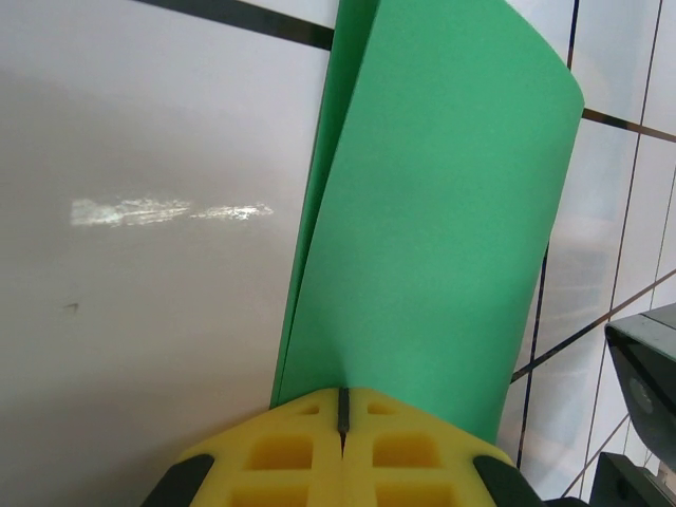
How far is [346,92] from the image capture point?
8.2 cm

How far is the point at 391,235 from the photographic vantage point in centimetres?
9.8

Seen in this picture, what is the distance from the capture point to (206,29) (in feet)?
0.204

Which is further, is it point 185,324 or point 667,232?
point 667,232

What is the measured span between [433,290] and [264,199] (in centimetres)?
5.8

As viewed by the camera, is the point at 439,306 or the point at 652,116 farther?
the point at 652,116

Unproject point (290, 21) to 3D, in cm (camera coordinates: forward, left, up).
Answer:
(7.1, 0.8, 4.0)

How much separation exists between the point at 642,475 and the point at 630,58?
0.171m

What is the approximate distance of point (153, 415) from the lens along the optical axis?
0.220 feet

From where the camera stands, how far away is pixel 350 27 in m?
0.079

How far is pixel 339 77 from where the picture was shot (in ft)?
0.262

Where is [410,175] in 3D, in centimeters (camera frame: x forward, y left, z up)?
(9.8, -1.7, 1.9)

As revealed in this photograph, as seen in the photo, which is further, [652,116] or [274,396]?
[652,116]

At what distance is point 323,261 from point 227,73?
0.127 feet

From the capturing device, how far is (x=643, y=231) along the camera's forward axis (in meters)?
0.252

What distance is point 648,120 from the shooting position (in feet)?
0.720

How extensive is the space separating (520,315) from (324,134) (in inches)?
4.24

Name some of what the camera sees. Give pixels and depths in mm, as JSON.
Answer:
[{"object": "sheet", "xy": [433, 211], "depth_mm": 106}]
